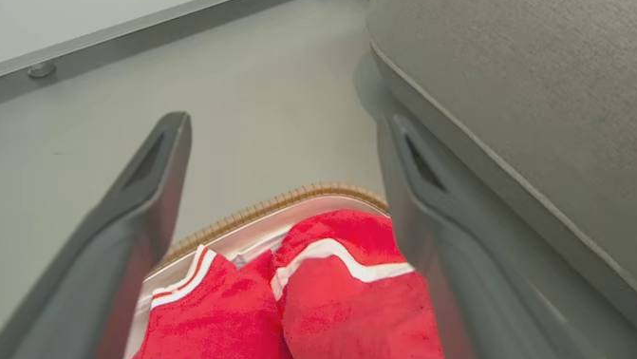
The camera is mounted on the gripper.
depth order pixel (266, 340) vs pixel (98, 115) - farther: Pixel (98, 115).
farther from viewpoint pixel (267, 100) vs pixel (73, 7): Pixel (267, 100).
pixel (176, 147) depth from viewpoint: 9.2 centimetres.
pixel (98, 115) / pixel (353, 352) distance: 50.9 centimetres.
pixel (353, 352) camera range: 24.7 centimetres.
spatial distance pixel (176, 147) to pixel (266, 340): 27.9 centimetres.
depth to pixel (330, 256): 34.5 centimetres.
